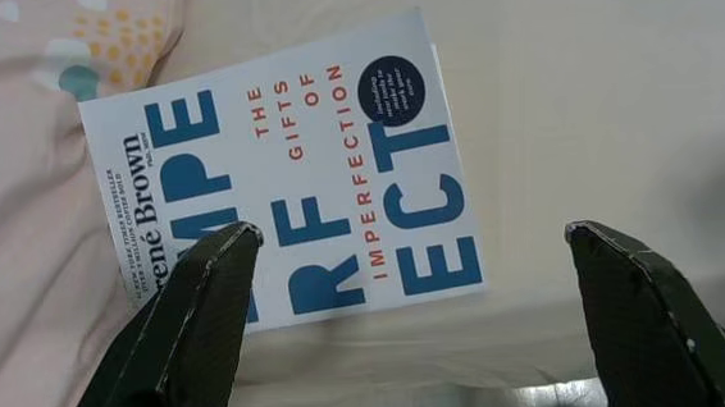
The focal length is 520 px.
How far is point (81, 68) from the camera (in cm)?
28.2
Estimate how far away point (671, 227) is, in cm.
27.0
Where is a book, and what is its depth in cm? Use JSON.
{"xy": [319, 141], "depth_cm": 27.2}
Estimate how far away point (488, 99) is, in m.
0.304
